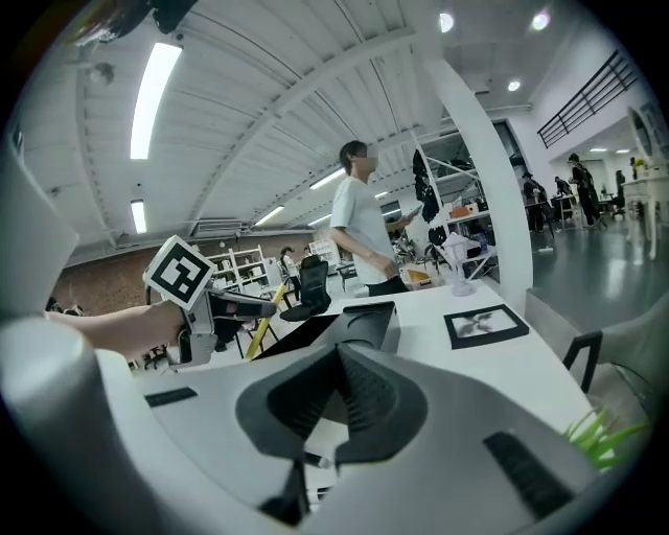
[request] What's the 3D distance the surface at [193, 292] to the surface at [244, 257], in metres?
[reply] Straight line: 5.164 metres.
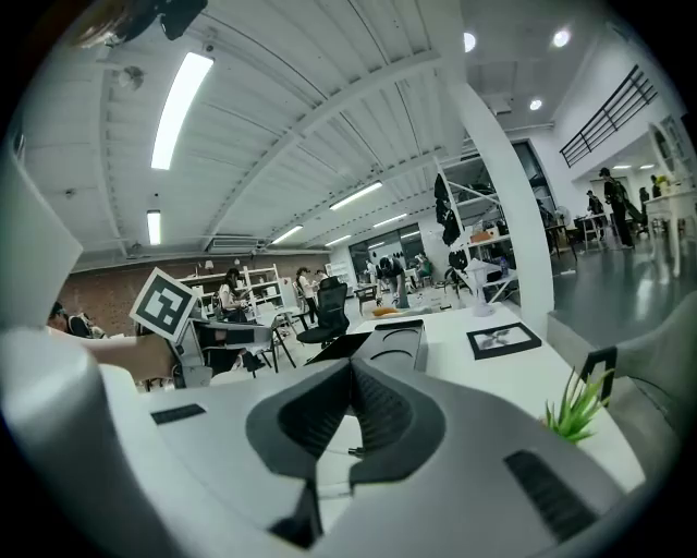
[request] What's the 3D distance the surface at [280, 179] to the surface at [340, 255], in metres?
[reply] Straight line: 3.205 metres.
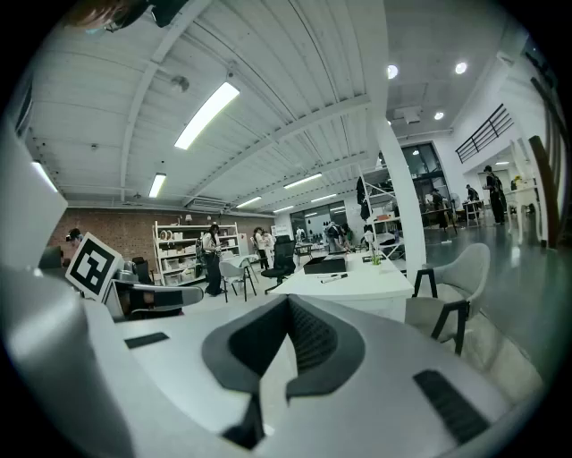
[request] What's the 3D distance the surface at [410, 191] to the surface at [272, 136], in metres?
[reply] Straight line: 2.472 metres.
